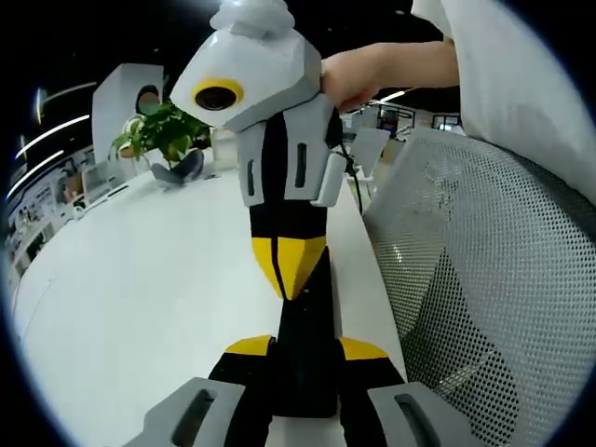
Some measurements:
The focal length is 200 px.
**Question:** quick check: pixel (377,153) or pixel (466,152) closer to cam? Use a full sentence.
**Answer:** Between pixel (377,153) and pixel (466,152), the one more in the foreground is pixel (466,152).

**Question:** Length of the straight line joining pixel (208,155) and pixel (466,152) in millimeters? Use a full sentence.
**Answer:** The Euclidean distance from pixel (208,155) to pixel (466,152) measures 977mm.

**Question:** the depth at pixel (154,172) in millimeters? Use a full sentence.
**Answer:** Pixel (154,172) sits 379mm from the camera.

**Question:** As seen in the photo, which lies farther from the camera: pixel (208,155) or pixel (223,224)? Use a full sentence.
**Answer:** Of the pair pixel (208,155) and pixel (223,224), the one farther out is pixel (208,155).

**Question:** From the camera's point of view, is pixel (463,209) or pixel (216,251) farther away? Use a full sentence.
**Answer:** Between pixel (216,251) and pixel (463,209), the object deeper in the scene is pixel (216,251).

